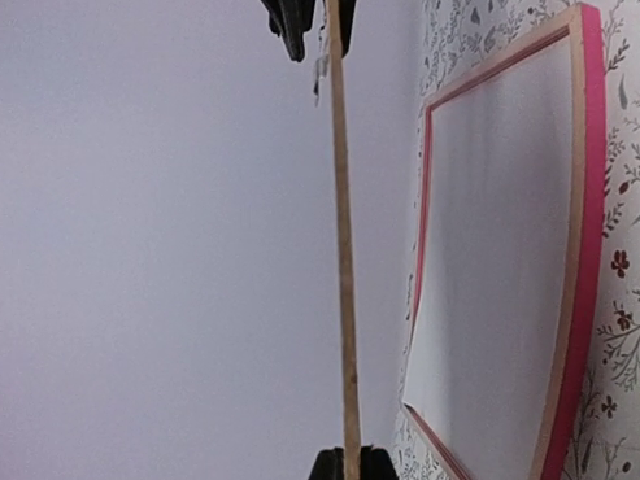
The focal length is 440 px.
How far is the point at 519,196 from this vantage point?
35.7cm

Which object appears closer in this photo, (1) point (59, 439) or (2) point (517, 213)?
(2) point (517, 213)

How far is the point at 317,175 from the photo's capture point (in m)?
0.67

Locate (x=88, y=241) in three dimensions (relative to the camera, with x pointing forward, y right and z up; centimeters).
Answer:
(63.6, -36.5, -0.3)

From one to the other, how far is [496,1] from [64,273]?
2.326ft

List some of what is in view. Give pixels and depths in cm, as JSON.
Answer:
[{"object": "smooth white sheet", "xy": [499, 275], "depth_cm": 38.8}]

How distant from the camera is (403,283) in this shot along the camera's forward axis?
0.68 meters

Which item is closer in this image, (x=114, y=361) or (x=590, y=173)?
(x=590, y=173)

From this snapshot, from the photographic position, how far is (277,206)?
0.66 meters

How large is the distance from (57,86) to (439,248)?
644 mm

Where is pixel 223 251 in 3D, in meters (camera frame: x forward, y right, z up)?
(0.660, -0.145, -0.017)

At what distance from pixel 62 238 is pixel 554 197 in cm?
67.6

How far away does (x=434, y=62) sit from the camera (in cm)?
58.9

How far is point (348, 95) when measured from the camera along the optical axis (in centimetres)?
66.3

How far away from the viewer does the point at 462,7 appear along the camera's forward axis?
0.48 m

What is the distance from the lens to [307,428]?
0.69m

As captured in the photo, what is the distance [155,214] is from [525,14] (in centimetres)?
56.0
